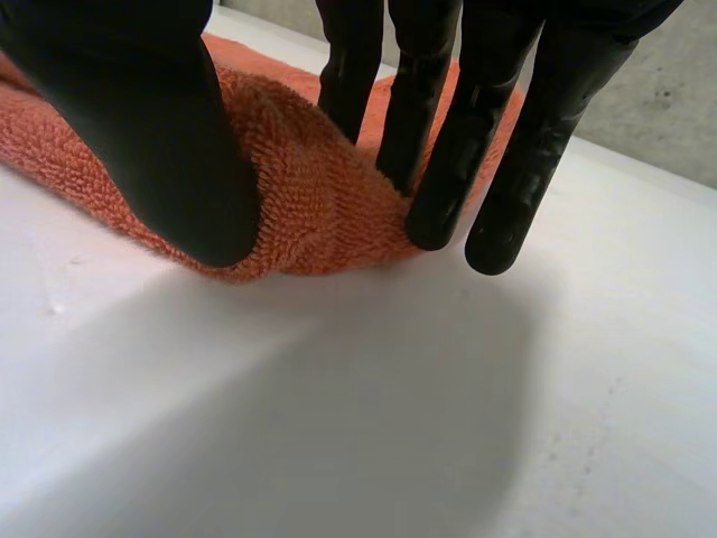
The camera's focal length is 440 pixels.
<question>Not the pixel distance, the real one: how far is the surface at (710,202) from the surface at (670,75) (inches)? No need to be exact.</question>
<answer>About 6 in</answer>
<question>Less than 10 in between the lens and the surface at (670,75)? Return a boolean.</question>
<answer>False</answer>
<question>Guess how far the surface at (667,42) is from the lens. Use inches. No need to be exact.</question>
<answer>About 20 in</answer>
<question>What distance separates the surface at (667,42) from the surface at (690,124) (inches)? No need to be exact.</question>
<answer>About 4 in</answer>
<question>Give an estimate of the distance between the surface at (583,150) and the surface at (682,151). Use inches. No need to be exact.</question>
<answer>About 5 in</answer>
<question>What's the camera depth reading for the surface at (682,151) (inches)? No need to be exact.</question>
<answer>About 20 in</answer>
